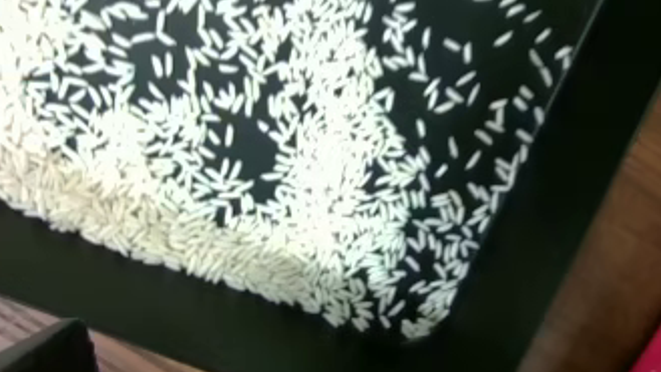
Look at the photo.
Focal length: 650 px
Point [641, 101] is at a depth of 17.3 centimeters.
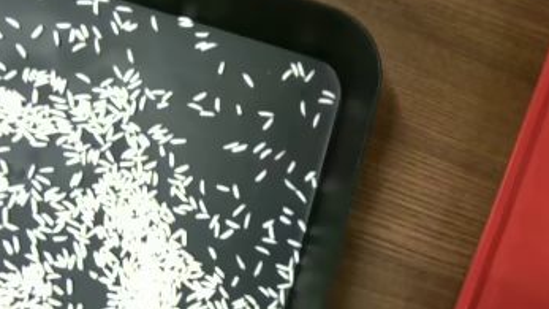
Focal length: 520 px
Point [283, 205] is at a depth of 22.8 centimeters.
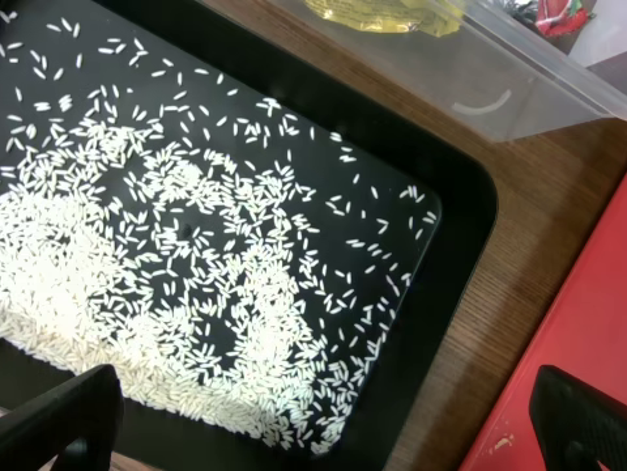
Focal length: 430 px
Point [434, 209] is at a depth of 23.8 centimeters.
